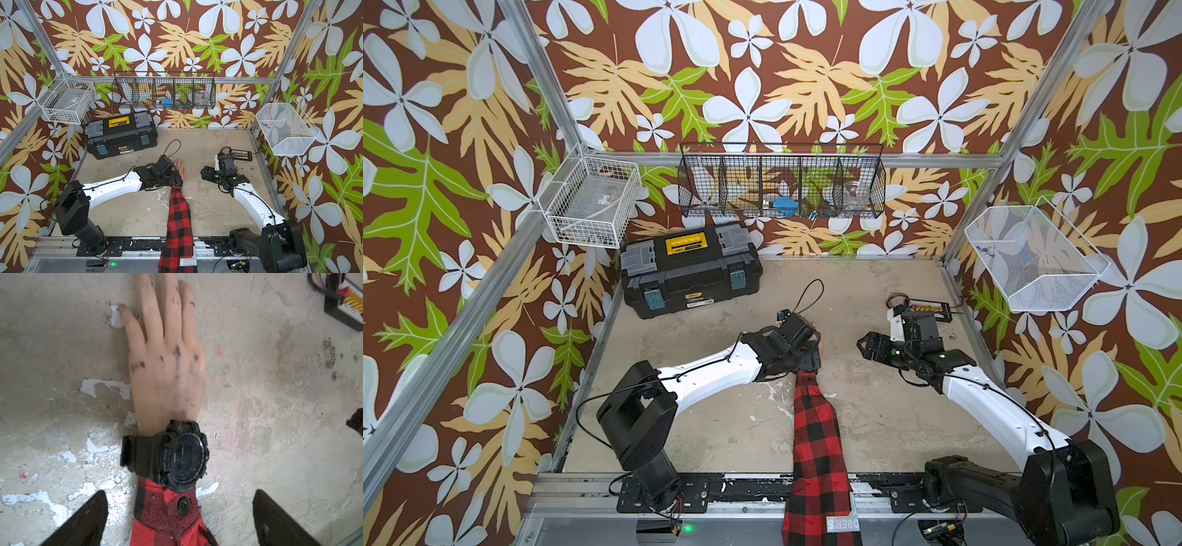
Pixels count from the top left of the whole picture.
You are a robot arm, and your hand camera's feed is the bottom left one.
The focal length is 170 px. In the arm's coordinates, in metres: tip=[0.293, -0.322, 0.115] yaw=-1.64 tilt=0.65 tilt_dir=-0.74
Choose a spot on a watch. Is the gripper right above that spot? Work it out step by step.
Watch: pixel (178, 457)
Spot straight below the gripper: (162, 477)
Offset right in the image ≈ 0.013 m
Offset up in the image ≈ 0.012 m
Image right, in the arm's axes = (cos(yaw), sin(yaw)) = (cos(-1.64), sin(-1.64)) = (-0.069, -0.998)
Image up, in the arm's axes = (-sin(yaw), cos(yaw)) = (0.998, -0.069)
Move = offset right × image right + offset up × image up = 0.013 × (-0.069, -0.998) + 0.012 × (0.998, -0.069) = (0.011, -0.014) m
Goal = tip + move = (0.293, -0.322) + (0.011, -0.014) = (0.304, -0.336) m
Distance to move = √(0.011² + (-0.014)²) = 0.018 m
Lined up (within 0.02 m)? 0.018 < 0.02, so yes
